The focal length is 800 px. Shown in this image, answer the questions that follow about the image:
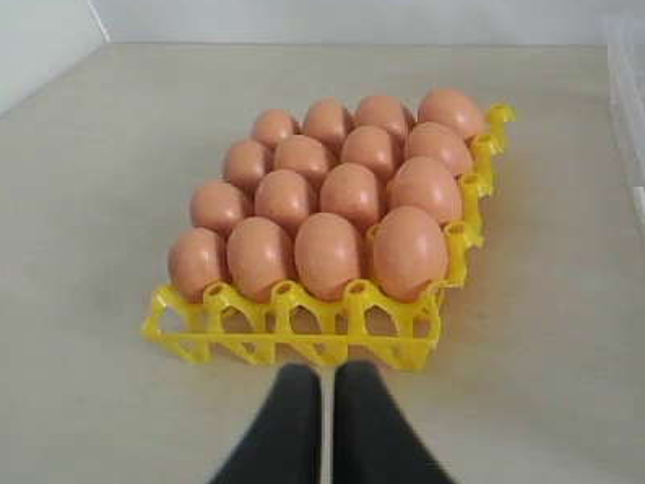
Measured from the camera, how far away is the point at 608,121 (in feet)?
1.969

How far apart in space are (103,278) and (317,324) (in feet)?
0.755

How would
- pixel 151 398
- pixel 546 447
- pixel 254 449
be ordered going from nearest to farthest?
pixel 254 449
pixel 546 447
pixel 151 398

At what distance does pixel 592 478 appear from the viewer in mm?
371

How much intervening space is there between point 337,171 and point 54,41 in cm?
67.4

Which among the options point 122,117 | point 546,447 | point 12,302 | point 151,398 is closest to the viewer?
point 546,447

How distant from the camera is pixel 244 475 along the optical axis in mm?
86

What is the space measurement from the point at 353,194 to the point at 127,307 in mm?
205

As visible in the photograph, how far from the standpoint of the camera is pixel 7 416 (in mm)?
538

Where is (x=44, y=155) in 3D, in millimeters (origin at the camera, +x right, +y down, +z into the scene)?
(-304, -96, 881)

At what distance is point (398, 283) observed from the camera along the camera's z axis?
45.3 cm

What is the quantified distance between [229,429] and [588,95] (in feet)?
1.279

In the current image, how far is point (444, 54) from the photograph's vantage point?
2.552ft

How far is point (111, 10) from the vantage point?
1.050m

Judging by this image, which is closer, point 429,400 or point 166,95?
point 429,400

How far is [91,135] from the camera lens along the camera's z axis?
0.887 m

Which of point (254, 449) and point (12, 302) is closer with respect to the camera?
point (254, 449)

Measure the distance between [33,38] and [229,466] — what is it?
1036 millimetres

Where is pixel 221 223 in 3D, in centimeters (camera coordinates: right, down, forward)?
(-6.7, -1.3, 53.4)

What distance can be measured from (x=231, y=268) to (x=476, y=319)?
0.151m

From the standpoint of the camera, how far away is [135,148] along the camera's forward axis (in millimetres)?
823

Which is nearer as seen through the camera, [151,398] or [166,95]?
[151,398]

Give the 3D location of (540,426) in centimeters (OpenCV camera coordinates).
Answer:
(10.8, 9.1, 40.2)
